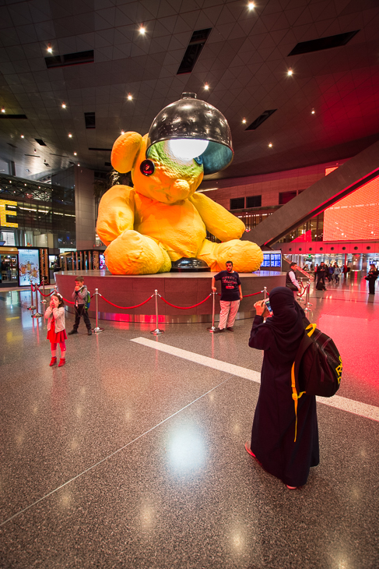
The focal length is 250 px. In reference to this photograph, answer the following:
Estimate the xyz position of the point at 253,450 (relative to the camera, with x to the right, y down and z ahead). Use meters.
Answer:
(0.45, 1.18, 1.78)

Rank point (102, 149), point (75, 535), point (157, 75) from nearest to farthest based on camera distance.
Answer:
1. point (75, 535)
2. point (157, 75)
3. point (102, 149)

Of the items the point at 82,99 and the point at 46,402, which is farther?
the point at 82,99

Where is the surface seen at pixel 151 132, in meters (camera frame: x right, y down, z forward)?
(-0.66, -2.62, 4.34)

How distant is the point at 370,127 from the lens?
1399 centimetres

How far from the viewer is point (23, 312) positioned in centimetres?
738

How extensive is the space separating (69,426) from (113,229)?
4723 mm

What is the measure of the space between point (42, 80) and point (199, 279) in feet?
38.0

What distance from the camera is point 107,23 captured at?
25.5ft

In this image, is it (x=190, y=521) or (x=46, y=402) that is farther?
(x=46, y=402)

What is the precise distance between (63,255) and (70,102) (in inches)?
405

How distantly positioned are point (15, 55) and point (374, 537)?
47.4 feet

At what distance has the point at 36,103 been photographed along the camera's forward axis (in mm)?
12016

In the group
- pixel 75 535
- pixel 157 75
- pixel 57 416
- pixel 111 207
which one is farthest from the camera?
pixel 157 75

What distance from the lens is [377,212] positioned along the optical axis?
19.5m

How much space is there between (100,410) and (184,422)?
87cm

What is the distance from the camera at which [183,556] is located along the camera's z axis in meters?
1.22

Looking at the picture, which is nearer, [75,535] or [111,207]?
[75,535]

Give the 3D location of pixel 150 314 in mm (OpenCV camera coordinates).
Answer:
(-904, 696, 5820)

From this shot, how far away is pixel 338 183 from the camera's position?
13.1 meters

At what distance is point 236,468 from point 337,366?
40.5 inches

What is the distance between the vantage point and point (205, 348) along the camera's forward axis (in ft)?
13.8

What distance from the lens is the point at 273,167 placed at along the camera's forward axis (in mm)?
20219
